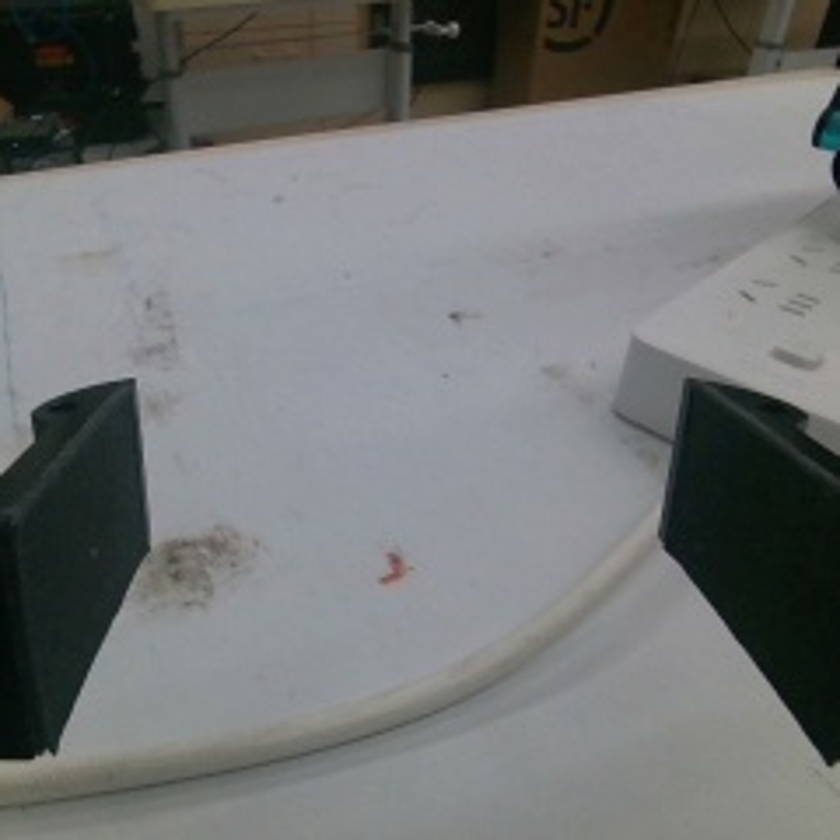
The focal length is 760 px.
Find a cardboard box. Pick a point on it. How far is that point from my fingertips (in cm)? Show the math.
Where the fingertips would meet: at (409, 462), depth ≈ 11.2 cm
Cardboard box: at (582, 47), depth ≈ 247.8 cm
Forward = object depth - fingertip depth = 247.8 - 11.2 = 236.6 cm
Right of the fingertips ≈ 79.9 cm
Down from the fingertips ≈ -122.2 cm
Distance = sqrt(forward^2 + right^2 + down^2) = sqrt(236.6^2 + 79.9^2 + (-122.2)^2) = 278.0 cm
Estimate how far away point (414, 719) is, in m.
0.163
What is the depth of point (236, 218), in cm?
39.3
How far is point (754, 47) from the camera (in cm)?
225.0
